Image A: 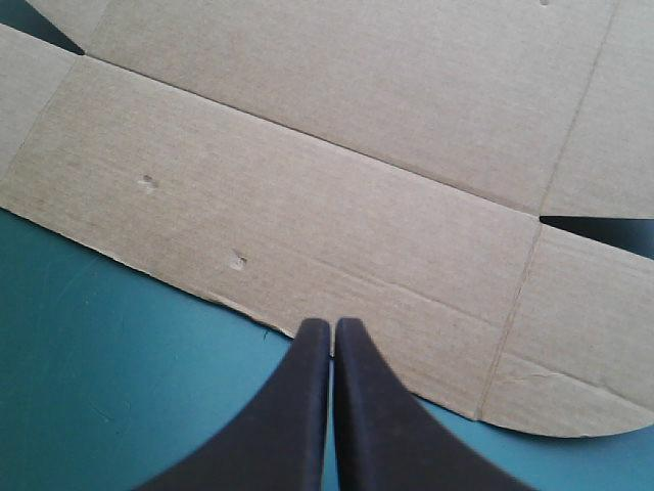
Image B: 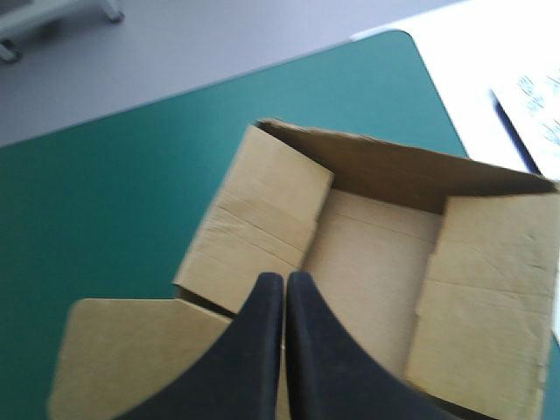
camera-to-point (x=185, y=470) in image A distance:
6.2 cm
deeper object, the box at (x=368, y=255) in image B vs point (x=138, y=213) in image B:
point (x=138, y=213) in image B
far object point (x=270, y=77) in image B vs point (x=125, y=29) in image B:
point (x=125, y=29) in image B
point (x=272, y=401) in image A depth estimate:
8.2 cm
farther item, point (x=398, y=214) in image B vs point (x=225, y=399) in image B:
point (x=398, y=214) in image B
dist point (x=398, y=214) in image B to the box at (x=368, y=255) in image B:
5.7 cm
